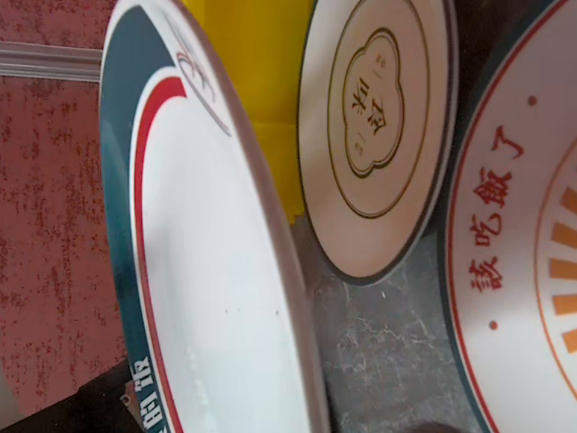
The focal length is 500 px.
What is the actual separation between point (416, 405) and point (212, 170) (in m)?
0.186

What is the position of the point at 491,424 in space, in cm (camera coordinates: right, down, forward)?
(7.7, 7.4, 18.8)

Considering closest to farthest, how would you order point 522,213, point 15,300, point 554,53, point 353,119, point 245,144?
point 245,144
point 554,53
point 522,213
point 353,119
point 15,300

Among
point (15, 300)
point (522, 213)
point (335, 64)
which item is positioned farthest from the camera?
point (15, 300)

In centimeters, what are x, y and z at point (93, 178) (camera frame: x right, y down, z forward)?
(-29.6, -5.5, 78.6)

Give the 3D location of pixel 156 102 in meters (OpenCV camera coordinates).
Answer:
(-0.039, -0.032, 0.154)

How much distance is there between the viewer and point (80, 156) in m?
0.786

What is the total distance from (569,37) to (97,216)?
2.388 feet

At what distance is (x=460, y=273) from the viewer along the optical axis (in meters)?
0.205

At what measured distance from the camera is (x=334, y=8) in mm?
310

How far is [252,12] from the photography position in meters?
0.340

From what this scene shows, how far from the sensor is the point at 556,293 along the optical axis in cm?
17.3

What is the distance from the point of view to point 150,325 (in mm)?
207

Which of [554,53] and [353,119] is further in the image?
[353,119]

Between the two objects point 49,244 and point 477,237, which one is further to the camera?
point 49,244

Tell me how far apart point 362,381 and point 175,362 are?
160 mm

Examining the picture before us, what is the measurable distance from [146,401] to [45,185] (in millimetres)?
629

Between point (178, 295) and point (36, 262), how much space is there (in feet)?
2.106

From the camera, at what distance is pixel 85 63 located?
78.9cm

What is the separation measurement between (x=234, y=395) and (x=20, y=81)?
0.767m

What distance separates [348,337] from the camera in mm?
332

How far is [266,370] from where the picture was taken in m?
0.133

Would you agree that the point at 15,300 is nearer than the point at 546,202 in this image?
No
